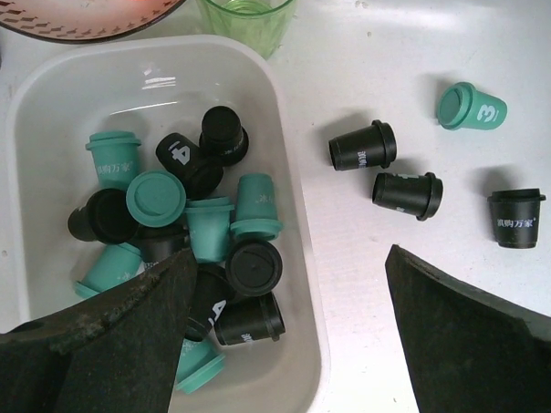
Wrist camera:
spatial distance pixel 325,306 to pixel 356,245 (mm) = 52
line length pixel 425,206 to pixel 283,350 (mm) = 145
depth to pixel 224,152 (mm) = 245
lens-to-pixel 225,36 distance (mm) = 237
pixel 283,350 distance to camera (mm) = 258
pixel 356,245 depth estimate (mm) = 275
